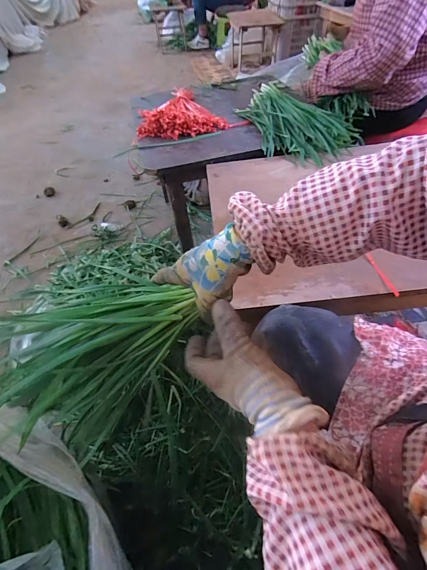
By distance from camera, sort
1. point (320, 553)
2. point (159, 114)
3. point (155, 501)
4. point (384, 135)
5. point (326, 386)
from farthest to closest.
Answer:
point (384, 135), point (159, 114), point (155, 501), point (326, 386), point (320, 553)

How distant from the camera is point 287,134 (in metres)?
0.786

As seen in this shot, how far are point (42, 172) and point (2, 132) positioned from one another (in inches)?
23.37

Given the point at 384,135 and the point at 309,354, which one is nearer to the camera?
the point at 309,354

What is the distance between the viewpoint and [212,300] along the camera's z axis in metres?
0.339

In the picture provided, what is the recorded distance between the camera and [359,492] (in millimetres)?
224

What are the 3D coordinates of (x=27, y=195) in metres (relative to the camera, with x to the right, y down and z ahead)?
(-0.855, -0.410, 1.396)

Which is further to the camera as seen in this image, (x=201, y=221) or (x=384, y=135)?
(x=201, y=221)

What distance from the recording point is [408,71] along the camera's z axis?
2.768 ft

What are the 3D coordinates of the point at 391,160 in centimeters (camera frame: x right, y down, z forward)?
(15.7, -10.9, 26.7)

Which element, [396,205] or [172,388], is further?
[172,388]

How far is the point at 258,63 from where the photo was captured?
213.1 centimetres

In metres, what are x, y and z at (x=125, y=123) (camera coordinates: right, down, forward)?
(-0.515, -0.949, 1.778)

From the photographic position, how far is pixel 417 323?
86.1 centimetres

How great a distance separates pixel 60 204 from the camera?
1.343 m

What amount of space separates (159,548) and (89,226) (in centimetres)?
104.2

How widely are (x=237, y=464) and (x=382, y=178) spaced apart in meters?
0.628

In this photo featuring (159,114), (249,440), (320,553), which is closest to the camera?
(320,553)

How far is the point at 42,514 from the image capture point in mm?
405

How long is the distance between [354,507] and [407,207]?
24.5 cm

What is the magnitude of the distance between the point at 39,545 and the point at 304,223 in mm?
503

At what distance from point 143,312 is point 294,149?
616 millimetres

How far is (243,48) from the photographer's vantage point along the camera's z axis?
6.864ft
